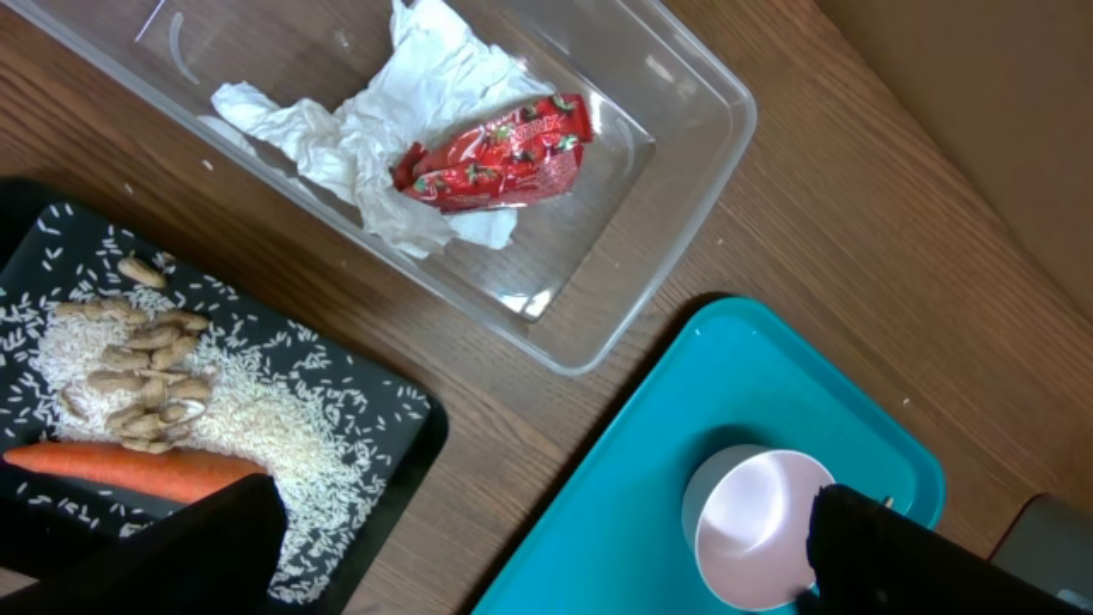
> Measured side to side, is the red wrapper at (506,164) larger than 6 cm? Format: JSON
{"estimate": false}
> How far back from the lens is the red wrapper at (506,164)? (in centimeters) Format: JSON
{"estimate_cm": 30.9}
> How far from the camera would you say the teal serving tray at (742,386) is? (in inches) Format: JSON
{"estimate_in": 16.9}
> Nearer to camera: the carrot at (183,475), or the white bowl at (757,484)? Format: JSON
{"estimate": "carrot"}
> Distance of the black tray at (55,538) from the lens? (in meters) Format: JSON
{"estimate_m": 0.322}
